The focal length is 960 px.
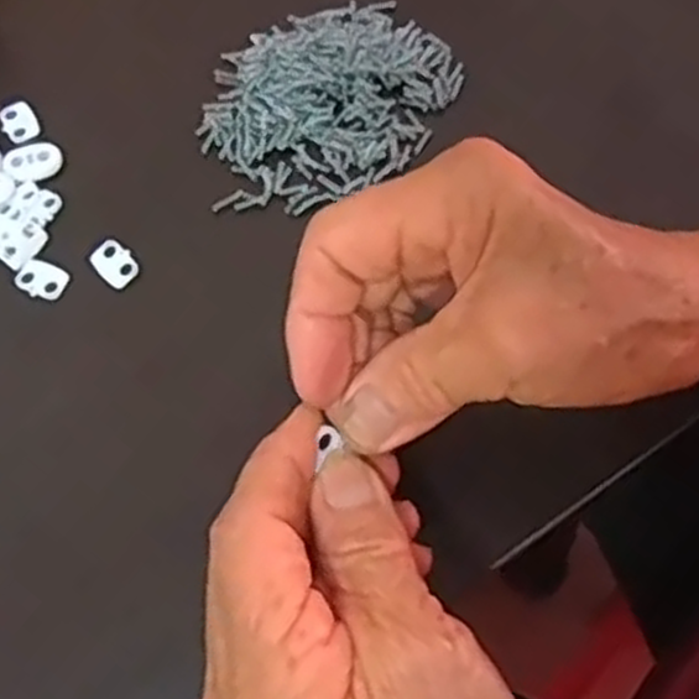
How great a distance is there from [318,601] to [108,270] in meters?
0.18

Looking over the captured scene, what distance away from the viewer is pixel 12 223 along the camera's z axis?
36.2cm

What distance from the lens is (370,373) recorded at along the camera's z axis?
10.15 inches

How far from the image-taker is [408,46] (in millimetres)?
385

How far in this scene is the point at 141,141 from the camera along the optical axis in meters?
0.38

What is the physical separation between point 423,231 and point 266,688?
10.7 centimetres

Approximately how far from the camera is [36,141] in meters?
0.38

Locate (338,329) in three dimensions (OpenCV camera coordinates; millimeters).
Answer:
(-3, -6, 254)

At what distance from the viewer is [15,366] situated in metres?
0.34

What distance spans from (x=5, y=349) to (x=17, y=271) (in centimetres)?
3.1

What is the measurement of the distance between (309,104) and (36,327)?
13.4 cm

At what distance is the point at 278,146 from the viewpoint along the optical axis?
372 millimetres

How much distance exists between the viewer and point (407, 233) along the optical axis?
233mm

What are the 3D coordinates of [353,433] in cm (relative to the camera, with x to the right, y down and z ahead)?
(0.1, 2.1, 26.0)

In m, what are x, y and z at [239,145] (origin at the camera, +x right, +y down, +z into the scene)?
(-0.044, -0.082, 0.374)

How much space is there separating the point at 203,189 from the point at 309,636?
20.4 cm

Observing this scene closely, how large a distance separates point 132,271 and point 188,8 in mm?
133

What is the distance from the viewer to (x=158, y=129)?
15.09 inches
